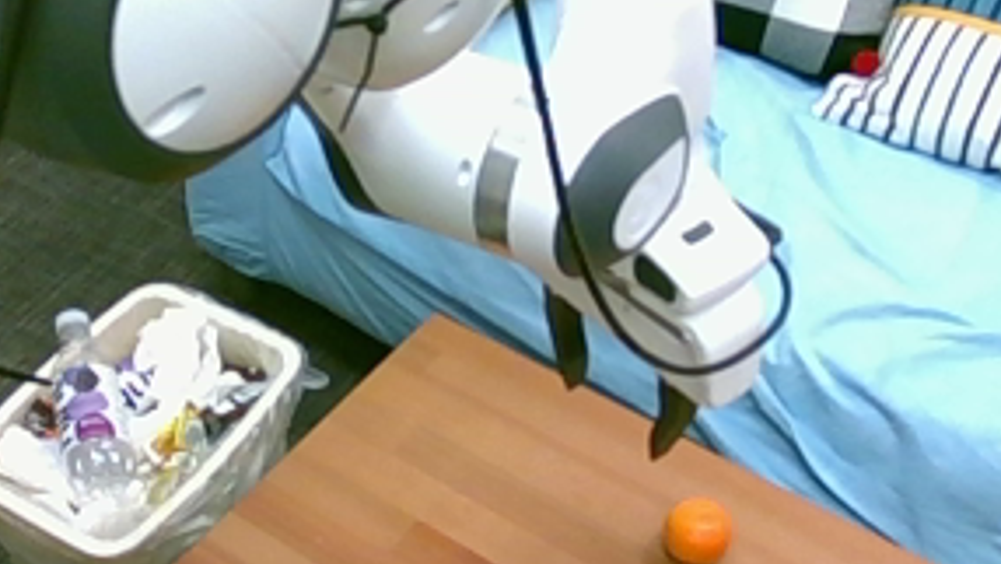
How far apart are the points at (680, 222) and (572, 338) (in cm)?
17.8
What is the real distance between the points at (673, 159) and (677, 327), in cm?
14.4
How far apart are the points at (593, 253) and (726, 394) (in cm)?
17.1
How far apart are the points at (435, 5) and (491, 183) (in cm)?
21.1
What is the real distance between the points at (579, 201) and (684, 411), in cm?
26.3
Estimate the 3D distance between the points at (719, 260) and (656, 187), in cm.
9.2
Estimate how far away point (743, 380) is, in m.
0.825
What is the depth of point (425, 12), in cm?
50.1
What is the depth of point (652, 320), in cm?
84.3
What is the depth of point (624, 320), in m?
0.872
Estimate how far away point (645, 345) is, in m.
0.863
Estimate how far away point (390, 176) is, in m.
0.743
